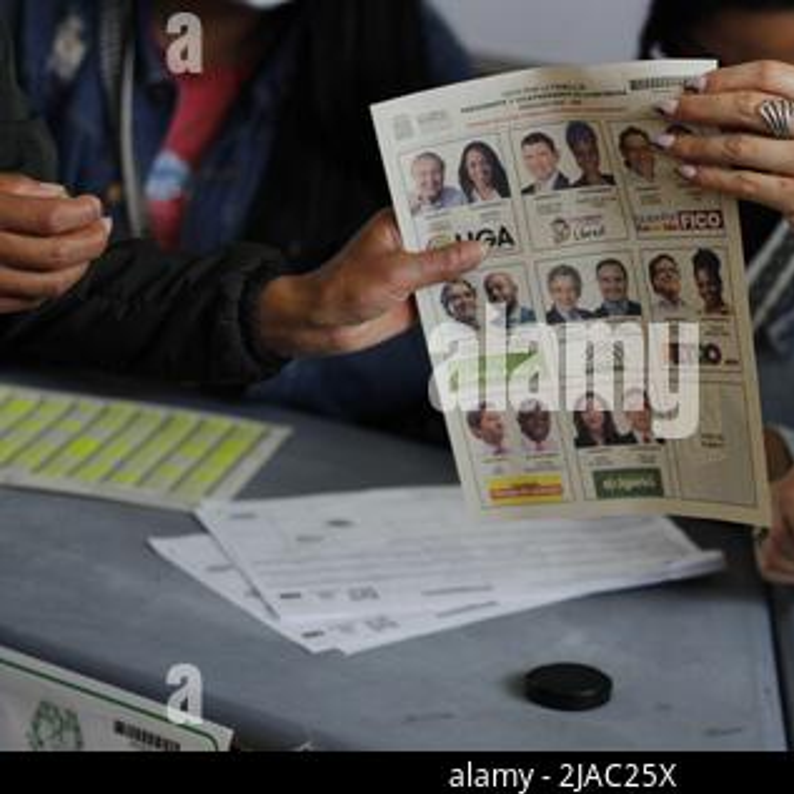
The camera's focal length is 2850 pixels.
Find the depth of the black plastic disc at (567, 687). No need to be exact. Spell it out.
five feet
